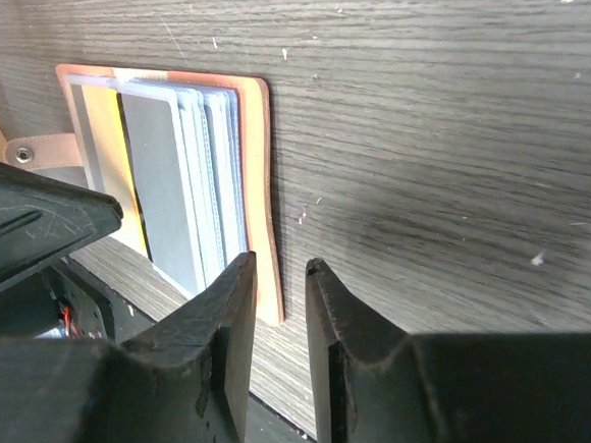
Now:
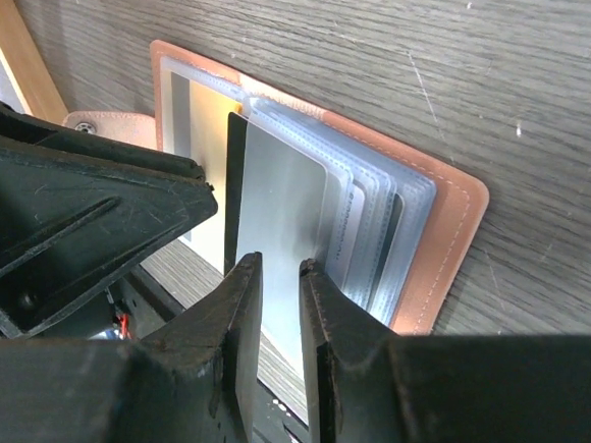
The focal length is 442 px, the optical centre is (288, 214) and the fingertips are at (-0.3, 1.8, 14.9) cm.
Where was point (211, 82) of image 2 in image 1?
[94, 81]
